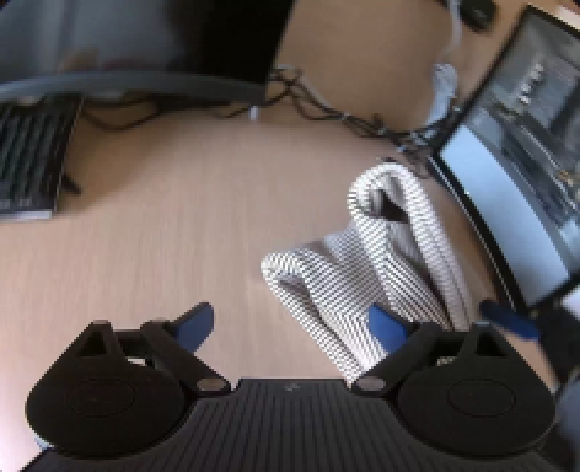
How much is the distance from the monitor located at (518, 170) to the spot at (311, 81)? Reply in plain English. Measured in 3D, the distance from the monitor located at (518, 170) to the spot at (311, 81) is 33.8 cm.
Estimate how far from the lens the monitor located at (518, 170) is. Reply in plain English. The monitor located at (518, 170) has a depth from the camera of 27.8 cm.
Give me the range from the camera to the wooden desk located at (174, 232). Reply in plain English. Looking through the camera, the wooden desk located at (174, 232) is about 18.6 cm away.
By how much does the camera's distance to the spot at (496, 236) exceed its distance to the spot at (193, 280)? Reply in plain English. The range offset of the spot at (496, 236) beyond the spot at (193, 280) is 14.9 cm.
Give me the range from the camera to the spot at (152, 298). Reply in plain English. The scene depth at the spot at (152, 298) is 15.2 cm.
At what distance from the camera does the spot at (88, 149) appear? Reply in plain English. The z-distance from the camera to the spot at (88, 149) is 20.1 cm.
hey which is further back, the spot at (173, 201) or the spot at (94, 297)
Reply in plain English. For the spot at (173, 201) versus the spot at (94, 297), the deeper object is the spot at (173, 201).
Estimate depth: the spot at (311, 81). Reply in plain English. The spot at (311, 81) appears at a camera distance of 36.5 cm.
